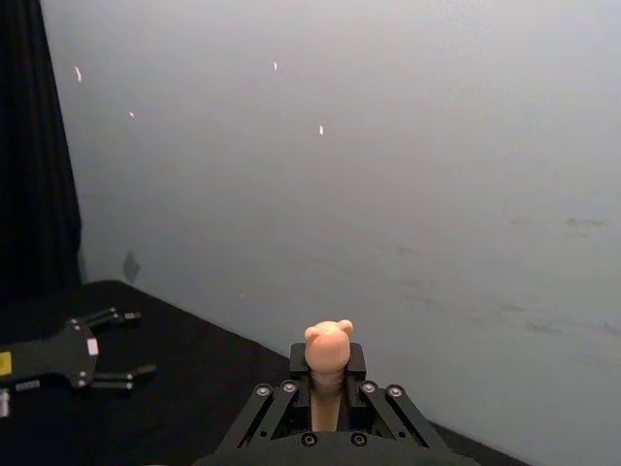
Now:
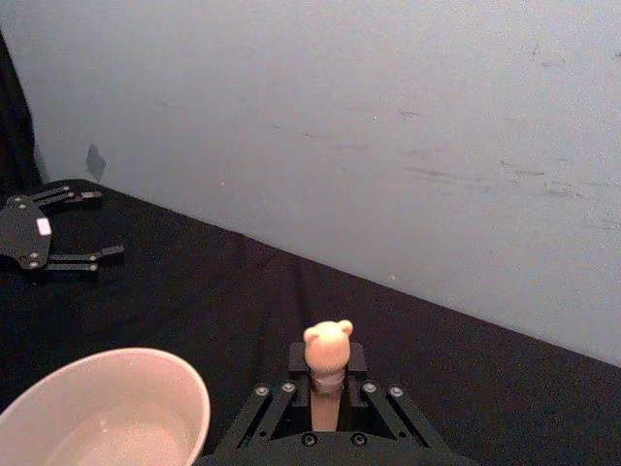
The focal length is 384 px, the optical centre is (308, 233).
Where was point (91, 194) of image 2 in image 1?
[132, 315]
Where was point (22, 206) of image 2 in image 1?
[77, 327]
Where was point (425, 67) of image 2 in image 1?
[418, 215]
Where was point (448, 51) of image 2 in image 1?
[436, 205]
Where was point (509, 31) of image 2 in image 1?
[484, 194]
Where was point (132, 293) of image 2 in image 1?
[155, 402]
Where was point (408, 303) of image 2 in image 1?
hidden
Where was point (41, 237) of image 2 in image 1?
[89, 357]
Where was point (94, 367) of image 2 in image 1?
out of view
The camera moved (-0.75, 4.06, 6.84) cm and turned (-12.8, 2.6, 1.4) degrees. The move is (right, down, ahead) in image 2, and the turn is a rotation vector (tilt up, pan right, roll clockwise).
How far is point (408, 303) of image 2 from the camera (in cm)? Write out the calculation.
Match in image 1: hidden, so can't triangulate
Estimated depth ~ 46.8 cm
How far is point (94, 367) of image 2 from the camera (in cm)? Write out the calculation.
Match in image 1: out of view, so can't triangulate
Estimated depth ~ 28.3 cm
